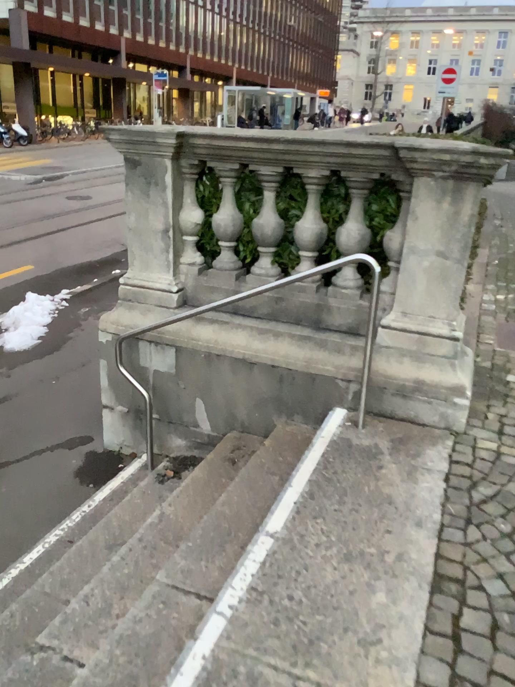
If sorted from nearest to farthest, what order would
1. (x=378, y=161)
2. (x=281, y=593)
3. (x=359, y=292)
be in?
(x=281, y=593)
(x=378, y=161)
(x=359, y=292)

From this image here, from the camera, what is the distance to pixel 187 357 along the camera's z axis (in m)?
3.54

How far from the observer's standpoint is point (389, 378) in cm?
310

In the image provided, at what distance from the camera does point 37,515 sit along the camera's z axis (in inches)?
130

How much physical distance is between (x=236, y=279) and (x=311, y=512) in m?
1.65

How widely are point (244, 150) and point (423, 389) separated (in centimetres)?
166

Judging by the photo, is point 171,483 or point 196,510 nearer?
point 196,510

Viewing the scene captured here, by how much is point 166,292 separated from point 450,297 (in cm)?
171

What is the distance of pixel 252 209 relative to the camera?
3479 mm

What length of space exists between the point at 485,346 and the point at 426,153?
1703mm

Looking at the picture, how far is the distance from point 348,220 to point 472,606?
2.04 m

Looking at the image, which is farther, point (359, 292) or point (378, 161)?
point (359, 292)

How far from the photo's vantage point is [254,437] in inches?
135

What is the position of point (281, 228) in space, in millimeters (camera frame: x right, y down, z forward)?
(151, -646, 3393)

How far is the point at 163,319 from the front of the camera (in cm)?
340

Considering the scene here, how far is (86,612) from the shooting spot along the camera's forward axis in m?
2.19

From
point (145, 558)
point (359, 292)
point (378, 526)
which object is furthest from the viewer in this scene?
point (359, 292)

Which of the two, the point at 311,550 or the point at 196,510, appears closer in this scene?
the point at 311,550

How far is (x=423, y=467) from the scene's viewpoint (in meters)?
2.64

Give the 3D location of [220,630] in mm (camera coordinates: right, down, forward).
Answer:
(-113, 911, 1753)

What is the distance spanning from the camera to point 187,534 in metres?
2.49

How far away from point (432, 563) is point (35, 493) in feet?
8.15

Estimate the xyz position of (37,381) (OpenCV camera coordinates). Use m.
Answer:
(-1.86, 0.38, 4.81)
